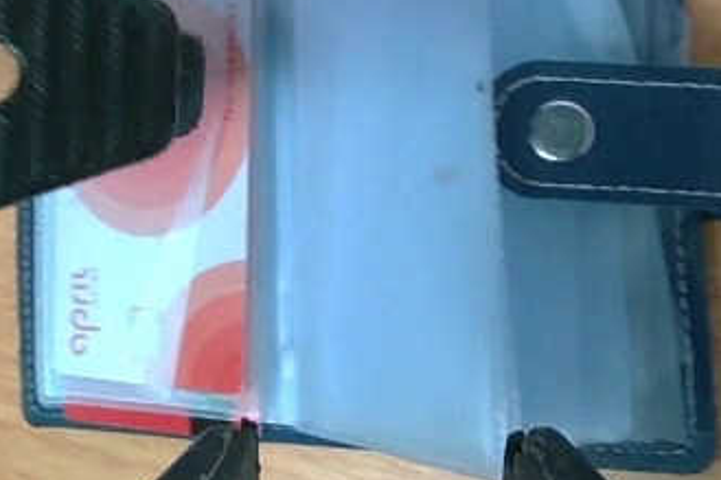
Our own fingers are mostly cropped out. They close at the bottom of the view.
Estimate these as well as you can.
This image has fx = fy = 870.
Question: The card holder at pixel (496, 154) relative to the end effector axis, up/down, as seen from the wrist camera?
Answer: Up: 17 millimetres

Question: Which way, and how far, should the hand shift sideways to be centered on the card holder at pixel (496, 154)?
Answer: Right: 17 millimetres

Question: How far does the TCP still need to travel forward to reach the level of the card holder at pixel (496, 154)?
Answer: About 49 millimetres

